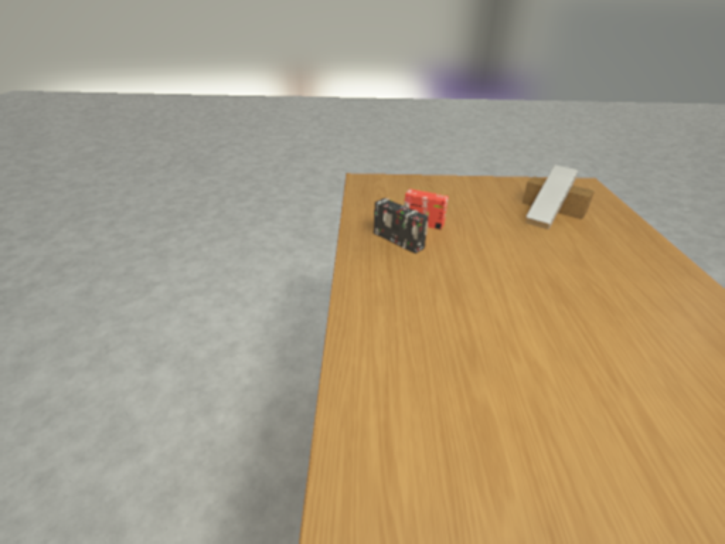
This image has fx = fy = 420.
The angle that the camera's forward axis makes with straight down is 56 degrees.
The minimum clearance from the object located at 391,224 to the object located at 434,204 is 4.7 centimeters.
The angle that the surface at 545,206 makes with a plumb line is 60 degrees.
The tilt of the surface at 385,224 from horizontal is 90 degrees.
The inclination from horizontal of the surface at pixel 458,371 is 0 degrees.
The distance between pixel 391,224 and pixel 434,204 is 9.5 centimeters.
